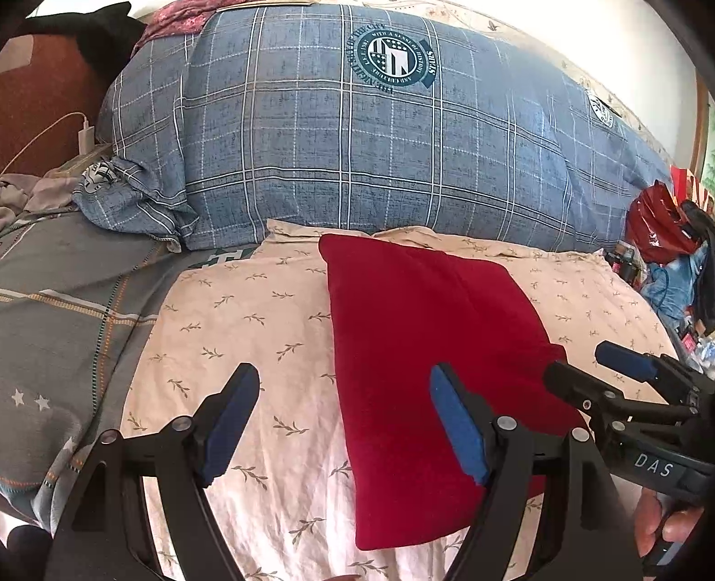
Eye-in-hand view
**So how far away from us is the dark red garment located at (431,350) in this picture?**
About 17.6 cm

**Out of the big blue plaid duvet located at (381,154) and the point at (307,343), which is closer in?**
The point at (307,343)

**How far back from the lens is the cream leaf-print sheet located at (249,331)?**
About 24.9 cm

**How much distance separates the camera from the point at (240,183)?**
About 37.4 cm

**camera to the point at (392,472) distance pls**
About 12.1 cm

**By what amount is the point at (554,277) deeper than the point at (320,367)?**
About 15.4 cm

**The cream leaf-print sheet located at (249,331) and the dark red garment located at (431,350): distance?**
About 16.7 cm

